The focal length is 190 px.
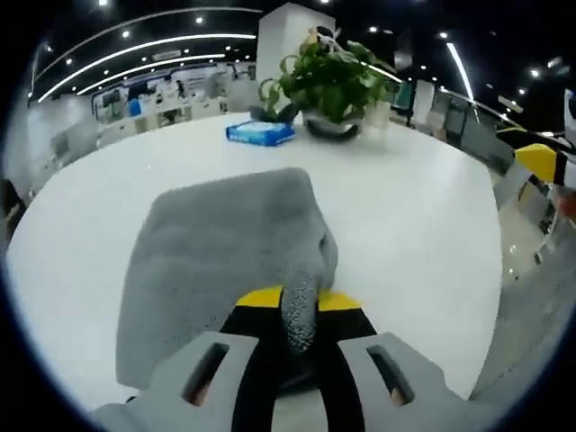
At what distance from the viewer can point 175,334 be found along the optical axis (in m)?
0.081

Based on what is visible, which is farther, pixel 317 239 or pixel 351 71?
pixel 351 71

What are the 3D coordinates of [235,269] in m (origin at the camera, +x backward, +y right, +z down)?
(-0.122, -0.041, 0.041)

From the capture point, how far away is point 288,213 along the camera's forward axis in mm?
153

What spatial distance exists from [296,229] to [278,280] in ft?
0.142

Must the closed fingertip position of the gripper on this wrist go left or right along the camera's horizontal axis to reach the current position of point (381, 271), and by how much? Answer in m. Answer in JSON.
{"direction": "right", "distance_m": 0.088}

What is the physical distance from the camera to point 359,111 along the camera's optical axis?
0.439 m

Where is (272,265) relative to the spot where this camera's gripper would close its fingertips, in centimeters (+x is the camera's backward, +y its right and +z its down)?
(-0.2, -1.3, -1.2)

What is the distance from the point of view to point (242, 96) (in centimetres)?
193.3

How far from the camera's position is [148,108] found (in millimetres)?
1925

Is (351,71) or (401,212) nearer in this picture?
(401,212)

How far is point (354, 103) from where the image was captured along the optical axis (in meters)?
0.410

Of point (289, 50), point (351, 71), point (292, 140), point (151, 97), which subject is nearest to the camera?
point (351, 71)

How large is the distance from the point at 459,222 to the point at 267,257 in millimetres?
333

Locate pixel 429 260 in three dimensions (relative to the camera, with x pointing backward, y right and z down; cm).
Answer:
(-18.0, 15.9, 6.1)

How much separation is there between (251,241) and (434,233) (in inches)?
9.68

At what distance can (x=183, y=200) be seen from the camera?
0.468 ft

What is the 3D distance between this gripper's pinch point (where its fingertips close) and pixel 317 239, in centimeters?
3.6

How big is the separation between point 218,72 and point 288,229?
6225 millimetres

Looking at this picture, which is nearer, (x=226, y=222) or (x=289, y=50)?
(x=226, y=222)

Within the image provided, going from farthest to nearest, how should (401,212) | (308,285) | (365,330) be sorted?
(401,212), (308,285), (365,330)

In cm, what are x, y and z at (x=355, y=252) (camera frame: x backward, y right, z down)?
(-19.0, 6.3, 4.5)

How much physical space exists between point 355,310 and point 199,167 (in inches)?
13.99

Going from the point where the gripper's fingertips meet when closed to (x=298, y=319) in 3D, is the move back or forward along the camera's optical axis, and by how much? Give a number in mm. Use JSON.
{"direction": "back", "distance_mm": 42}

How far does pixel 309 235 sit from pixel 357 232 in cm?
9.9

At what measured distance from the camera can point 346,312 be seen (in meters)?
0.082

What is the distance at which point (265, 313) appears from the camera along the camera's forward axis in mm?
84
